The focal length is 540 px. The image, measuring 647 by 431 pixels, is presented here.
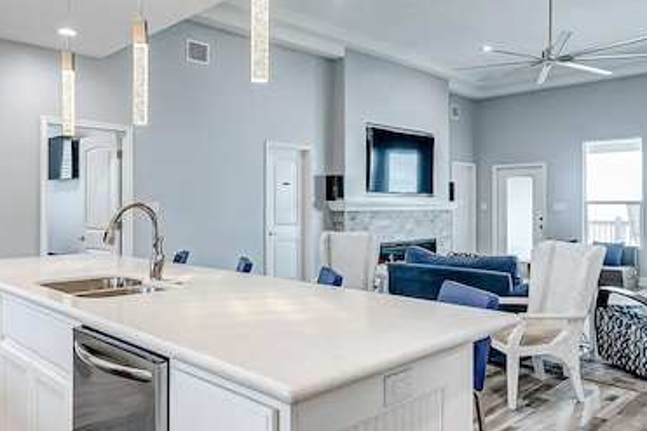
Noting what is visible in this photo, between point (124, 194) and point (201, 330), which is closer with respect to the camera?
point (201, 330)

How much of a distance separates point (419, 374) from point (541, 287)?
2624 mm

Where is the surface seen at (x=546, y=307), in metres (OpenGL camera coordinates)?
(1.52, -0.63, -3.72)

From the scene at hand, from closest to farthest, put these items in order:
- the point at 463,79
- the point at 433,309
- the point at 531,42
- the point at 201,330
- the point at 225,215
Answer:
1. the point at 201,330
2. the point at 433,309
3. the point at 225,215
4. the point at 531,42
5. the point at 463,79

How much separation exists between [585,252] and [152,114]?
4079 millimetres

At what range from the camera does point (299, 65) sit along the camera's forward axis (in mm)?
6721

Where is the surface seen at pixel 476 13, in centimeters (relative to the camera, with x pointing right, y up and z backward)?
(171, 225, -597)

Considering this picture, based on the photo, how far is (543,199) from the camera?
30.4ft

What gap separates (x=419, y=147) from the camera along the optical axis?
811 cm

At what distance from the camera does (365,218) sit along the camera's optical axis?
7180 millimetres

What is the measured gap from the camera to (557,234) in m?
9.09

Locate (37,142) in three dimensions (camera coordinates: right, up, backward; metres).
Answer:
(-2.53, 0.65, -4.73)

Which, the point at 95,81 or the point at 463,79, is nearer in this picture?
the point at 95,81

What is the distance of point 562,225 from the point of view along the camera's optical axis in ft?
29.7

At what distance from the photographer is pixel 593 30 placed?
21.6ft

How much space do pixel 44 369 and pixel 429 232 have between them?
6800 mm

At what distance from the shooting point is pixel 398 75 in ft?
25.6

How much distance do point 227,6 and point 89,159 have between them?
2.17m

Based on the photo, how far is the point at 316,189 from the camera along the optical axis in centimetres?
699

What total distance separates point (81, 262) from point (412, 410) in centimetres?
257

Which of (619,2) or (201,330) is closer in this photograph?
(201,330)

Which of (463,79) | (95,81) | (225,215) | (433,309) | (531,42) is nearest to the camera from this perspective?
(433,309)

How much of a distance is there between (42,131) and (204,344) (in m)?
4.13
